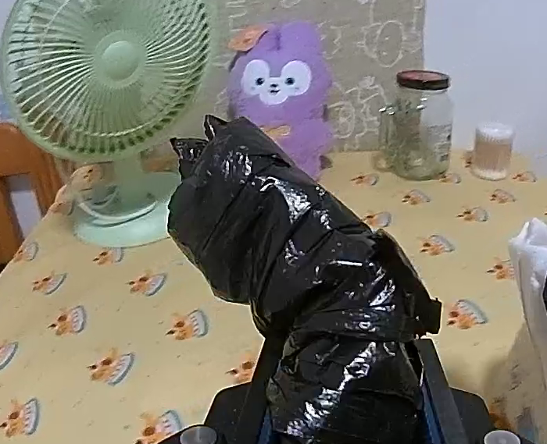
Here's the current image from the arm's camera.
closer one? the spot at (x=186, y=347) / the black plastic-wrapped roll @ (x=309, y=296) the black plastic-wrapped roll @ (x=309, y=296)
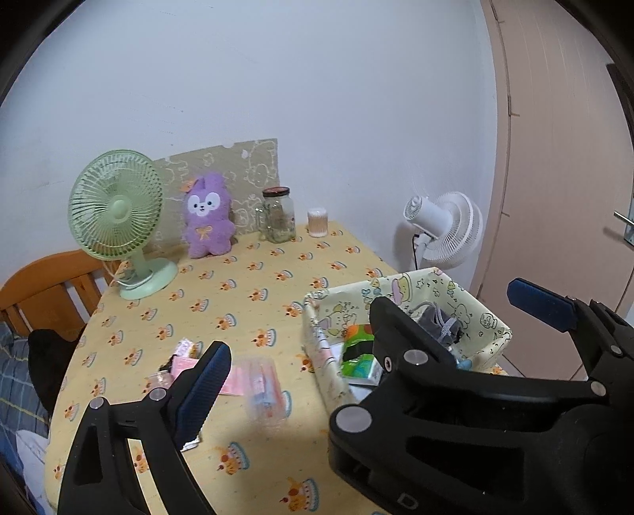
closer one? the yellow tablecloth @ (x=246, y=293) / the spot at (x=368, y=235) the yellow tablecloth @ (x=246, y=293)
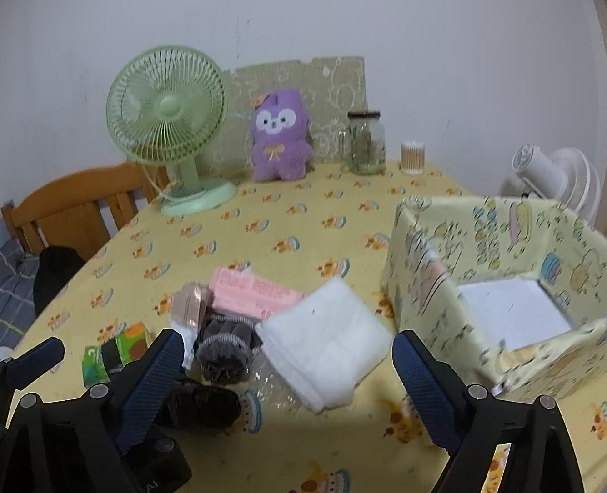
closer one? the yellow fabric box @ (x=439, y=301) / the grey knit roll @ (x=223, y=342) the yellow fabric box
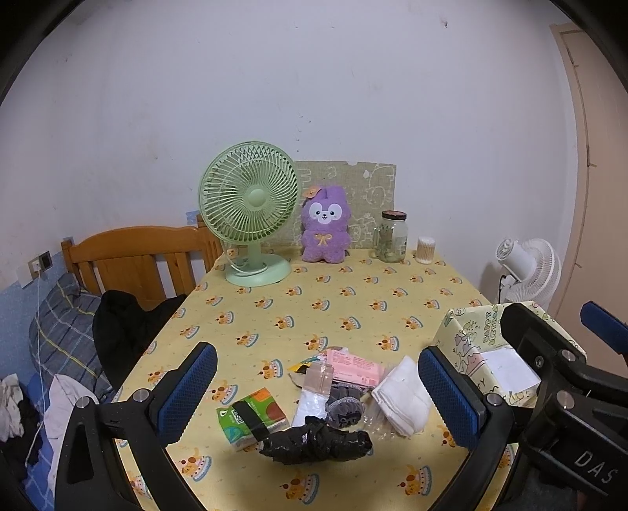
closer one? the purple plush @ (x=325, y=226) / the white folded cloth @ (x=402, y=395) the white folded cloth
